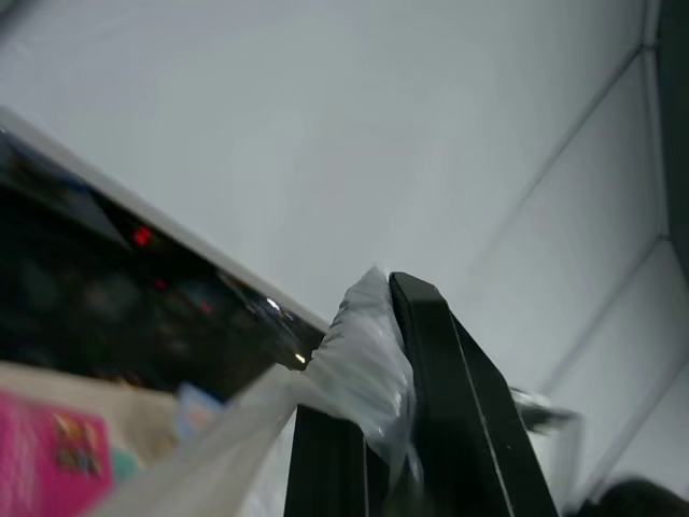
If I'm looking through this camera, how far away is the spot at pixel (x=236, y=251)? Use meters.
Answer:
0.803m
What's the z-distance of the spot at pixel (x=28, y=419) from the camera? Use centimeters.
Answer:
43.3cm
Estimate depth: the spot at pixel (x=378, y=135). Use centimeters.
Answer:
82.8cm
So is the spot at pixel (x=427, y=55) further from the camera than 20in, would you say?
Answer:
yep
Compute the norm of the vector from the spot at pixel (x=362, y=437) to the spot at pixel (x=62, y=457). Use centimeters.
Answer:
49.6cm
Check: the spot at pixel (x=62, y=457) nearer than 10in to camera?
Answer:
nope
